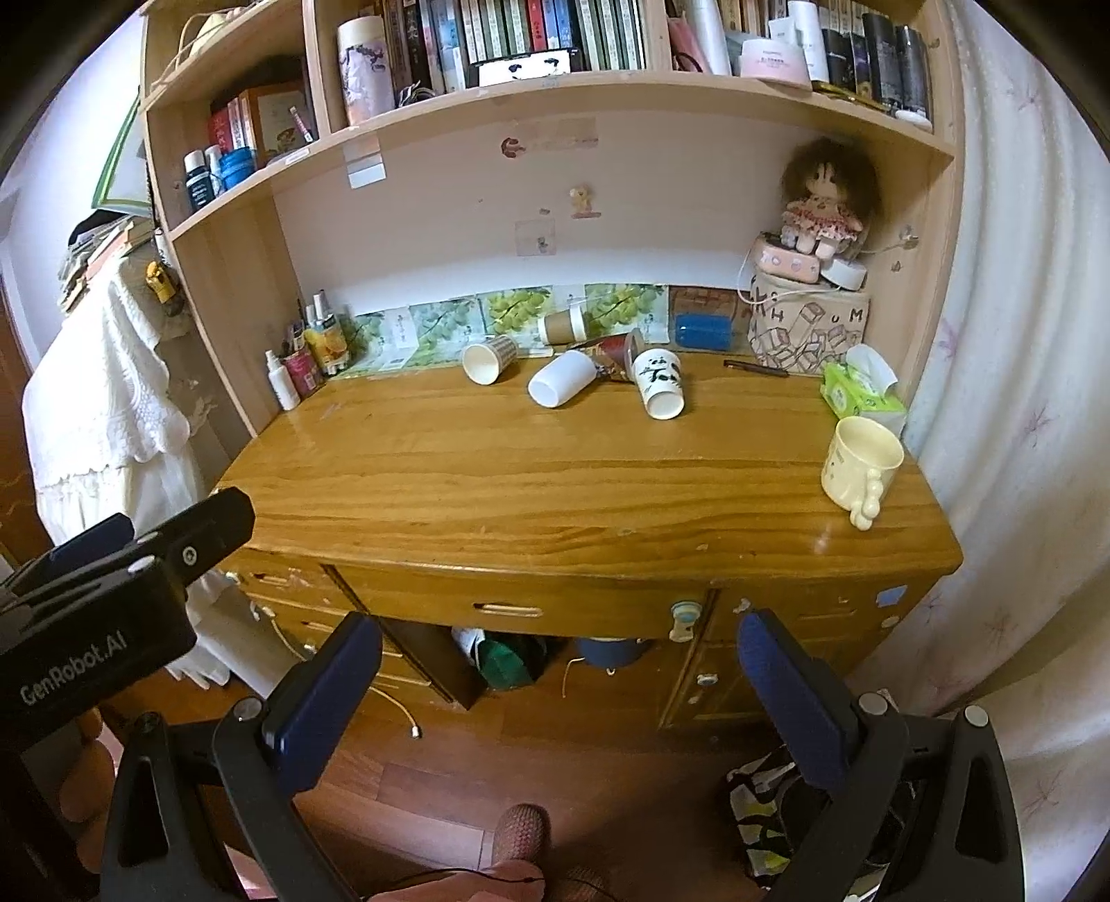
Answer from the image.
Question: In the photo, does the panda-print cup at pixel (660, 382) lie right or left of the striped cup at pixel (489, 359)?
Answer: Right.

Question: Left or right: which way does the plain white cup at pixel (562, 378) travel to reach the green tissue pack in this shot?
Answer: Right.

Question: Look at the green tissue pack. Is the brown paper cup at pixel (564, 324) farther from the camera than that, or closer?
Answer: Farther.

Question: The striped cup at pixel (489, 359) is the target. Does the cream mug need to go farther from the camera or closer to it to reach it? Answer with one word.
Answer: Farther.

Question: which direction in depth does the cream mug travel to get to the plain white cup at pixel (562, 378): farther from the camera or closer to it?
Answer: Farther.

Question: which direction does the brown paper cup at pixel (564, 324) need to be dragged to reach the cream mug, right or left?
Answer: Right.

